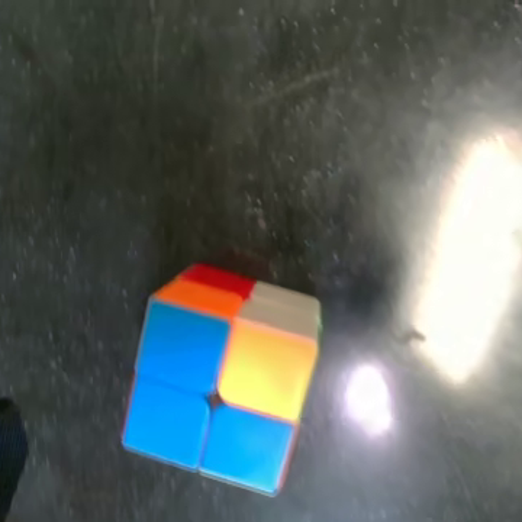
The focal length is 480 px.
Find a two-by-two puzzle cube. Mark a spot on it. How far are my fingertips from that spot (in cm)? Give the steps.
Where the fingertips would meet: pixel (252, 411), depth ≈ 9.9 cm
Two-by-two puzzle cube: pixel (229, 338), depth ≈ 13.8 cm
Forward = object depth - fingertip depth = 13.8 - 9.9 = 3.9 cm
Right of the fingertips ≈ -0.6 cm
Down from the fingertips ≈ -0.9 cm
Total distance = √(forward² + right² + down²) = √(3.9² + (-0.6)² + (-0.9)²) = 4.0 cm
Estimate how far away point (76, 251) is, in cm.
19.3
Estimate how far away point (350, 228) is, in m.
0.18
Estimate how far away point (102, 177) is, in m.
0.19
